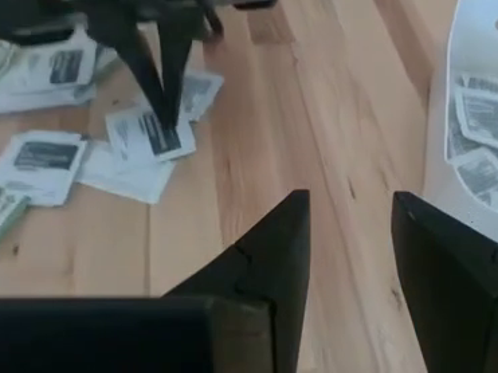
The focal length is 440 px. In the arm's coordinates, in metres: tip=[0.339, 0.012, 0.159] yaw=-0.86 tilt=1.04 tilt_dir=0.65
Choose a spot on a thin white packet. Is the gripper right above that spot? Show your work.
Thin white packet: pixel (36, 165)
Where the gripper would land: (302, 355)
Offset right in the picture ≈ -0.181 m
Offset up in the picture ≈ 0.108 m
Picture right, in the arm's axes = (cos(yaw), sin(yaw)) = (cos(-0.86), sin(-0.86)) = (0.652, -0.758)
Picture up, in the arm's axes = (-sin(yaw), cos(yaw)) = (0.758, 0.652)
Move = offset right · picture right + offset up · picture up = -0.181 · (0.652, -0.758) + 0.108 · (0.758, 0.652) = (-0.036, 0.208) m
Goal = tip + move = (0.339, 0.012) + (-0.036, 0.208) = (0.303, 0.220) m
Distance to move = √((-0.036)² + 0.208²) = 0.211 m
Lined up (within 0.02 m)? 0.211 ≥ 0.02, so no
